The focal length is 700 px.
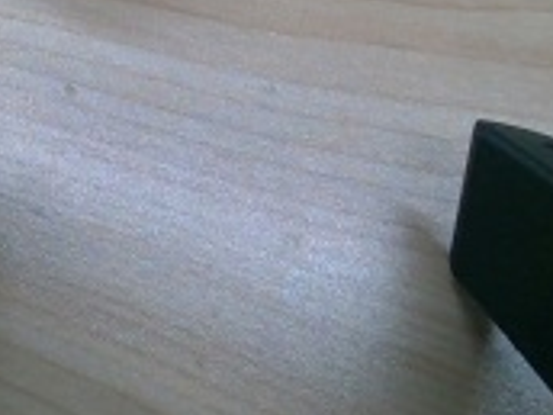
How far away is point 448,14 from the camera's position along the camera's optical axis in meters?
0.131

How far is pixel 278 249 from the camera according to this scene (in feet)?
0.357

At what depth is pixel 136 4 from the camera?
12.1cm

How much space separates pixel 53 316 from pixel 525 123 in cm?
8.3

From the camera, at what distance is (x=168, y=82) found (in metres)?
0.116

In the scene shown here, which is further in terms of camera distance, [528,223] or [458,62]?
[458,62]

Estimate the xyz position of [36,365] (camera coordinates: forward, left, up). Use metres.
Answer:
(0.096, 0.033, -0.022)

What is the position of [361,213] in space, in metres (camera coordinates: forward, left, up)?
(0.113, -0.013, -0.001)

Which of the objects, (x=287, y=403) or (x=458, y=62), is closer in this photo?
(x=287, y=403)

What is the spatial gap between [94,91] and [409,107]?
0.053m

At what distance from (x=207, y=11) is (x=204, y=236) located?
0.042 meters

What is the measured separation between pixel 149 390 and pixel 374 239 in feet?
0.134

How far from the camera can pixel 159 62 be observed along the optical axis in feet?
0.384

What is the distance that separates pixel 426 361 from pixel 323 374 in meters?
0.015

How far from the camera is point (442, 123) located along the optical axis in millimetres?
122

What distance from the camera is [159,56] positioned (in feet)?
0.386

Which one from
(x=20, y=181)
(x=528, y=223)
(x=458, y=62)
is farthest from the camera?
(x=458, y=62)

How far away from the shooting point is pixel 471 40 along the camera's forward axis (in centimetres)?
13.0

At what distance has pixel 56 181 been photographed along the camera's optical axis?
106mm

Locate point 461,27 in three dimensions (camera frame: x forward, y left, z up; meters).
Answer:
(0.131, -0.033, 0.033)

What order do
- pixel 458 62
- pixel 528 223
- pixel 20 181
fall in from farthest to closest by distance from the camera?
pixel 458 62 > pixel 20 181 > pixel 528 223

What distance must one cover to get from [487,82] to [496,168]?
0.043 m
